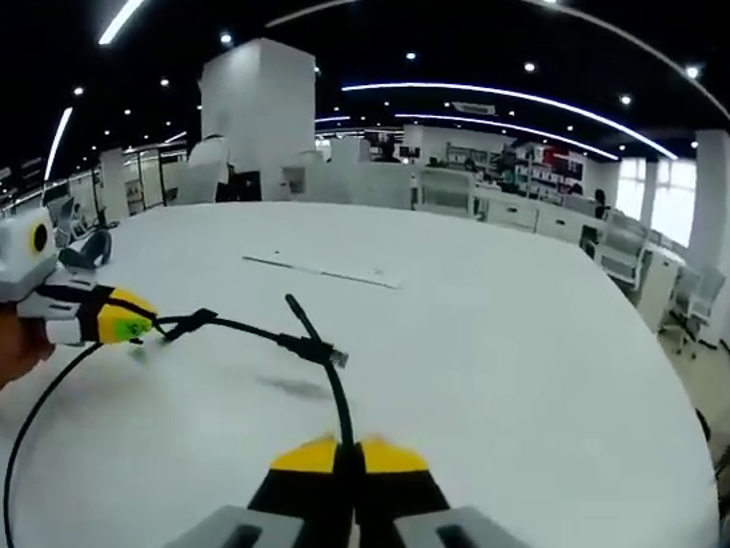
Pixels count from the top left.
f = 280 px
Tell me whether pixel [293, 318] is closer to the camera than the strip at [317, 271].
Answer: yep
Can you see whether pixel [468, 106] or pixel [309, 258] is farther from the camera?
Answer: pixel [468, 106]
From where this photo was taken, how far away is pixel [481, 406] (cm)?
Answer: 17.8 centimetres
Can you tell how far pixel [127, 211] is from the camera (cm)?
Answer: 438.1 centimetres
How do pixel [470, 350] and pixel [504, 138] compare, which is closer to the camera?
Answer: pixel [470, 350]
